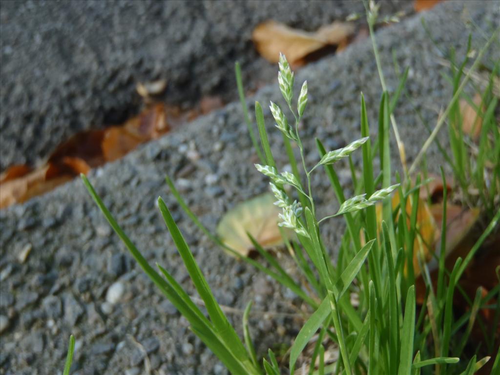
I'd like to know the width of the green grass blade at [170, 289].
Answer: 0.3 centimetres
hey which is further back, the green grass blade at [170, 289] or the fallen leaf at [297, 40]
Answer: The fallen leaf
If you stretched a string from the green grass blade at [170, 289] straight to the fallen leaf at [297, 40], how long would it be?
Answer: 19.7 centimetres
